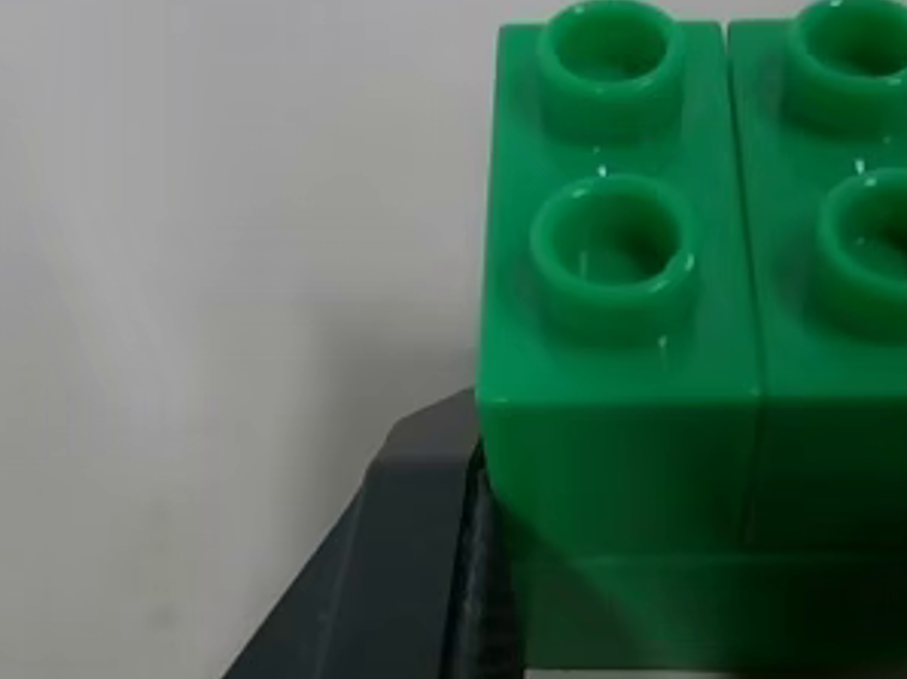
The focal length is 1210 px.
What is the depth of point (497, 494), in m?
0.08
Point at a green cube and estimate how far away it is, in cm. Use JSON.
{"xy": [619, 391], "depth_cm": 7.0}
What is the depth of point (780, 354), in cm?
7.1
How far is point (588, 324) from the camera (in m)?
0.07
